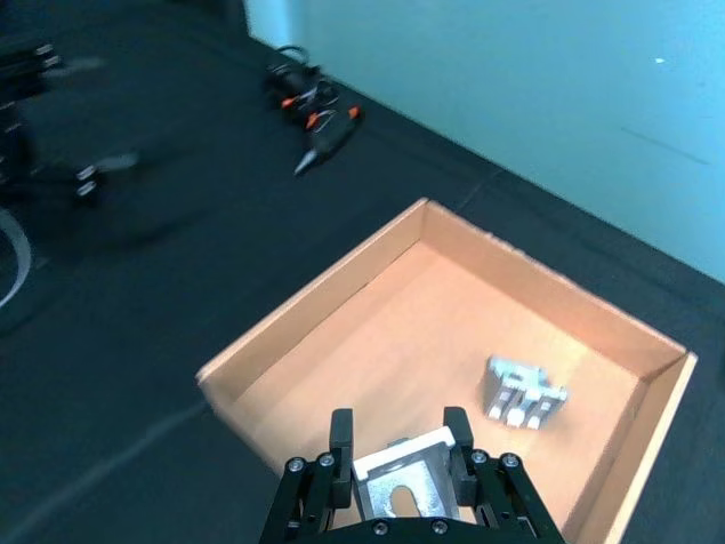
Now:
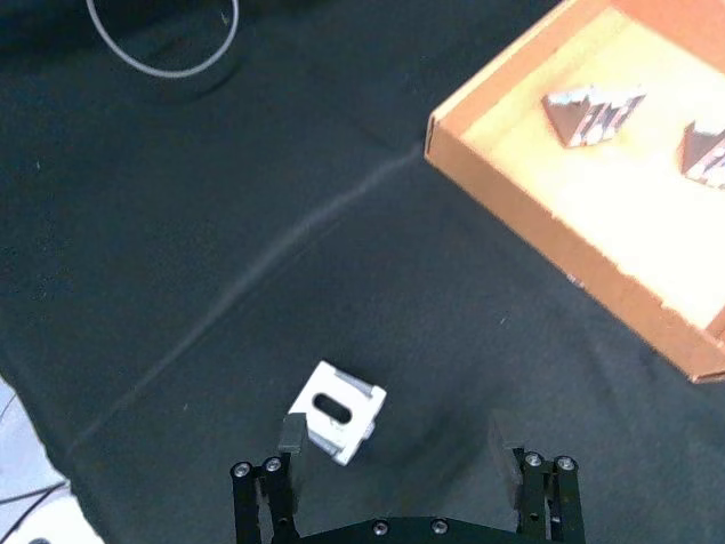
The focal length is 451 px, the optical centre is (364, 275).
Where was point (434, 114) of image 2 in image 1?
[201, 372]
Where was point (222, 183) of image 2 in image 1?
out of view
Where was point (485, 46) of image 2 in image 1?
[297, 284]
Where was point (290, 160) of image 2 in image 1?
[58, 420]
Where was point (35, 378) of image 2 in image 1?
out of view
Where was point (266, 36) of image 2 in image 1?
[77, 280]
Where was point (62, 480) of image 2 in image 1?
out of view
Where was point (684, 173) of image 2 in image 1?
[485, 414]
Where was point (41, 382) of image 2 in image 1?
out of view
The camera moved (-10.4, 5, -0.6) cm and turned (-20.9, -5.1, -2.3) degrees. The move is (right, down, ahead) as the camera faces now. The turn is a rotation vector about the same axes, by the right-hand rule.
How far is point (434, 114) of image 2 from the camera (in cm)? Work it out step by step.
Match in image 1: (201, 372)
Lens distortion: small
Corrected for the turn = (201, 372) rotated by (20.9, 5.1, 2.3) degrees = (246, 199)
Parallax in x = 246 - 434 = -188 px
Pixels from centre = 246 - 364 = -118 px
Depth = (focal length * move right - pixels from centre * move ahead) / parallax = (451 * (-10.4) - (-118) * (-0.6)) / (-188) = (-4690.4 - 70.8) / (-188) = -4761.2 / (-188) = 25.3 cm
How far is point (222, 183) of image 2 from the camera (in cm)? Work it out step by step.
Match in image 1: out of view, so can't triangulate
Depth by eye ~ 27.9 cm
